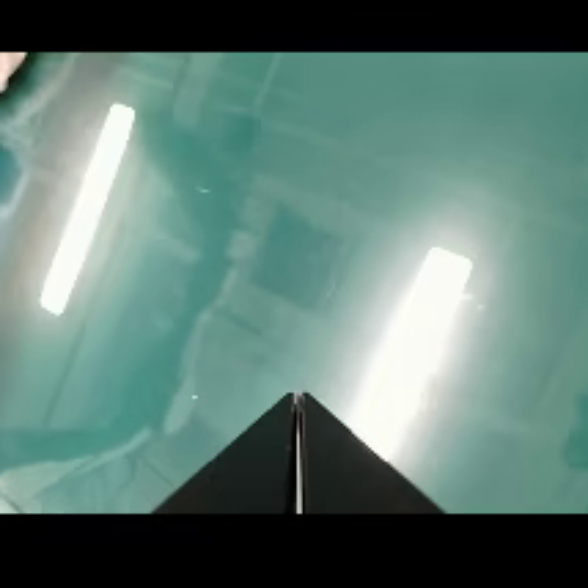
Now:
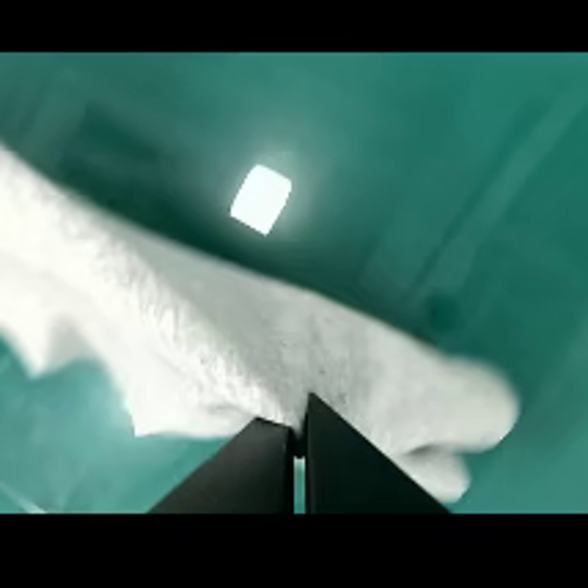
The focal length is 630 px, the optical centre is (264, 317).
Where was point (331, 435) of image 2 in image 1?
on the gripper
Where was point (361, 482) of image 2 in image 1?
on the gripper
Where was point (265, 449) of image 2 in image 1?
on the gripper
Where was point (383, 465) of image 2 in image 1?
on the gripper
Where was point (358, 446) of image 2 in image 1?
on the gripper
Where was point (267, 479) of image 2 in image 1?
on the gripper
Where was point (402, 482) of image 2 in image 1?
on the gripper
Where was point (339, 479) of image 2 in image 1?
on the gripper
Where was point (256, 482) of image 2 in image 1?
on the gripper
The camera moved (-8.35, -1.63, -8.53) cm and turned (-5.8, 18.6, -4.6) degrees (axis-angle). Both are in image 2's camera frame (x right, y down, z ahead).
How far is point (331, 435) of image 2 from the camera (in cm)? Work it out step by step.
Same point in image 1: it moves with the camera, so can't triangulate
Depth by eye ≈ 13.9 cm
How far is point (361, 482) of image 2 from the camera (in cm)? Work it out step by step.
Same point in image 1: it moves with the camera, so can't triangulate
Depth by eye ≈ 11.7 cm
